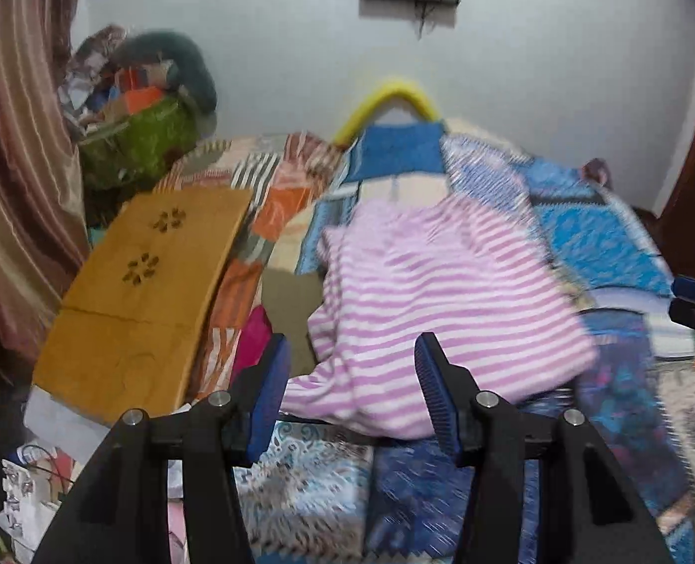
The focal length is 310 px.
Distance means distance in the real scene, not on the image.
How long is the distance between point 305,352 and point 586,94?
1.781 m

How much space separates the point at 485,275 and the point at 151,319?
1.438 ft

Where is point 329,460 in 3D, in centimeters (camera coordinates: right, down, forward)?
(-1.5, 15.0, 22.5)

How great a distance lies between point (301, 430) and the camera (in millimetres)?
260

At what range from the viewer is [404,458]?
22.1 cm

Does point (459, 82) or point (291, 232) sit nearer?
point (291, 232)

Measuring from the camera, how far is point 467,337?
0.777 ft

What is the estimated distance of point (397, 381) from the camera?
0.215 meters

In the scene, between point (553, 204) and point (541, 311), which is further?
point (553, 204)

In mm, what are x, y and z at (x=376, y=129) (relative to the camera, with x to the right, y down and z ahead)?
(73, -378, 692)

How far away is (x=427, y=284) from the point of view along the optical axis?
10.67 inches

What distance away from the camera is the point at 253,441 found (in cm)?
7.0

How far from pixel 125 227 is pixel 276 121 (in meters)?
1.020

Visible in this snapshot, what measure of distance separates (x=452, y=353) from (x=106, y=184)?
4.975 ft

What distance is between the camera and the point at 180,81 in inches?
38.84

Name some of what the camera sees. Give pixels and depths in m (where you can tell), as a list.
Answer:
- bed (615, 241)
- striped pants (430, 301): 0.258 m

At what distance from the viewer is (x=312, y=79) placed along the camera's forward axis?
114.2 cm

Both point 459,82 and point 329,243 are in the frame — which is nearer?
point 329,243
